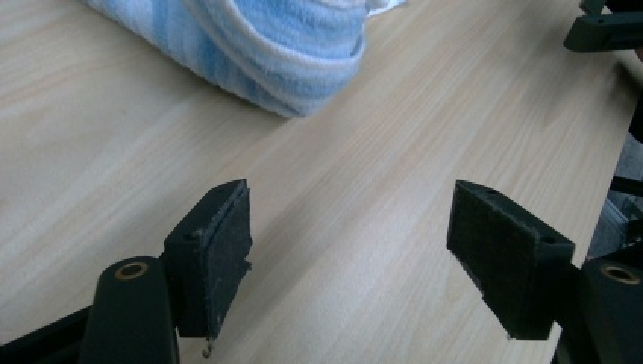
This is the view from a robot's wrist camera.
Query: Ranking the point at column 442, row 56 and the point at column 514, row 247 by distance from the camera, which comes out farther?
A. the point at column 442, row 56
B. the point at column 514, row 247
Result: A. the point at column 442, row 56
Query: How far into the scene is the point at column 314, row 158, counting from the camera?
A. 24.0 centimetres
B. 16.7 centimetres
Result: B. 16.7 centimetres
Query: Please report the distance between the lens and the point at column 128, row 117.
A. 24.2 centimetres
B. 14.2 centimetres
Result: B. 14.2 centimetres
Query: Which would the camera see as farther away: the point at column 610, row 135 or the point at column 373, row 304?
A. the point at column 610, row 135
B. the point at column 373, row 304
Result: A. the point at column 610, row 135
Query: Please compute the straight-line distance between the point at column 514, row 247 and the point at column 610, row 135.
A. 27.5 centimetres
B. 48.8 centimetres
C. 15.4 centimetres
Result: A. 27.5 centimetres
Query: Could you check if the point at column 590, row 106 is closer to the camera than 63 centimetres?
A. No
B. Yes
Result: B. Yes
Query: Distance of the point at column 442, row 56 relative to the point at column 373, row 304?
A. 16.9 centimetres
B. 40.7 centimetres
C. 26.2 centimetres
D. 10.9 centimetres
Result: A. 16.9 centimetres
